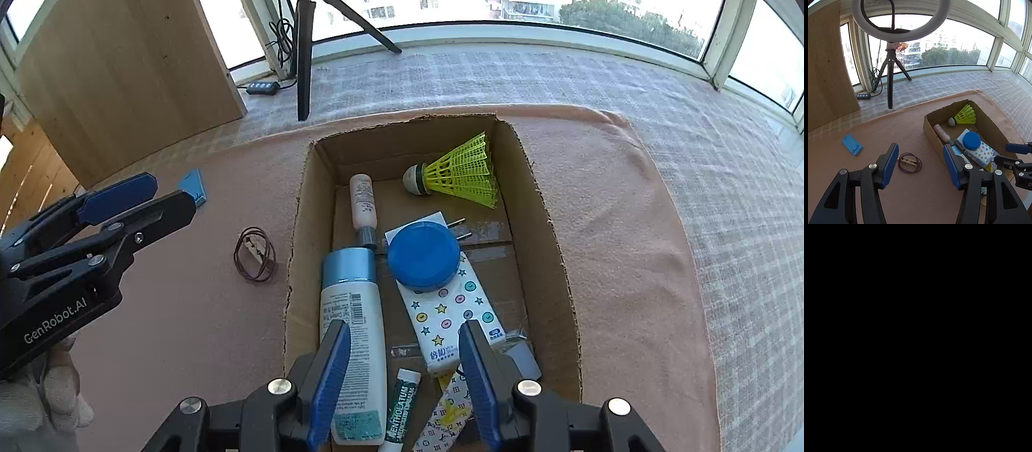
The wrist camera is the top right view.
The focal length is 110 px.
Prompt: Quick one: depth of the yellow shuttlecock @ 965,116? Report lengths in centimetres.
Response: 30.5 centimetres

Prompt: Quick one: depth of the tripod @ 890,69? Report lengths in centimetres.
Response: 33.6 centimetres

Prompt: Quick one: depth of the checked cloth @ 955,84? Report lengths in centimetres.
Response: 52.1 centimetres

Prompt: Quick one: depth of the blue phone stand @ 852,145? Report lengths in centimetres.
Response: 26.6 centimetres

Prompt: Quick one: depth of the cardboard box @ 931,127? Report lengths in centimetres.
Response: 24.8 centimetres

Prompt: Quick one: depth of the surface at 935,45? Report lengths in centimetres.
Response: 49.3 centimetres

